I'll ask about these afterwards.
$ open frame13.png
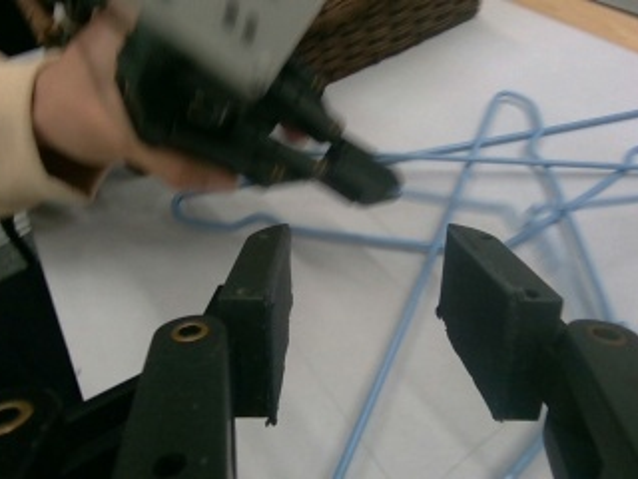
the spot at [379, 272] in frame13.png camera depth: 26.3cm
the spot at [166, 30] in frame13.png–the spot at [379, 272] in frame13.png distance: 17.0cm
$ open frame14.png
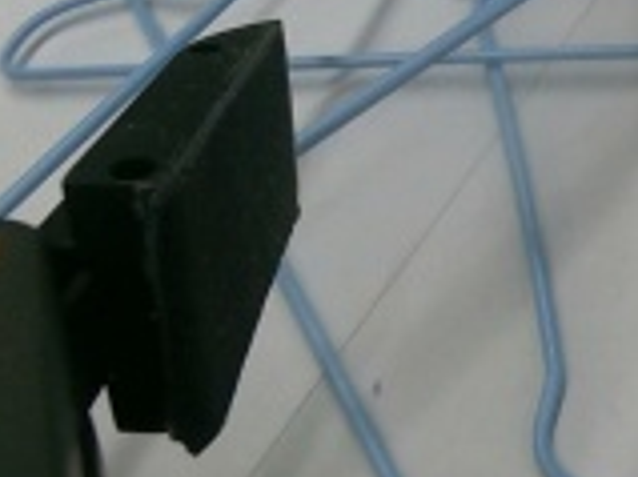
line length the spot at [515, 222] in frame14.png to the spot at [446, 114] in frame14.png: 4.4cm
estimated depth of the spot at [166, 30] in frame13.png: 15.5cm
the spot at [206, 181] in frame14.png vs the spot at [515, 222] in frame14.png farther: The spot at [515, 222] in frame14.png
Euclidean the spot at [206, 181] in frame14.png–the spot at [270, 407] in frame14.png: 15.6cm
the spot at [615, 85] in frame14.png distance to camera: 24.9cm
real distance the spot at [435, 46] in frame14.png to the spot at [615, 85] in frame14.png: 5.9cm
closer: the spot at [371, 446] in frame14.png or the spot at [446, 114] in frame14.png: The spot at [371, 446] in frame14.png
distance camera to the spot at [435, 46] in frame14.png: 27.1cm
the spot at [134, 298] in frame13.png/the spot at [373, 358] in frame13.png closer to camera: The spot at [373, 358] in frame13.png
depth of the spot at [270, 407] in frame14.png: 23.7cm
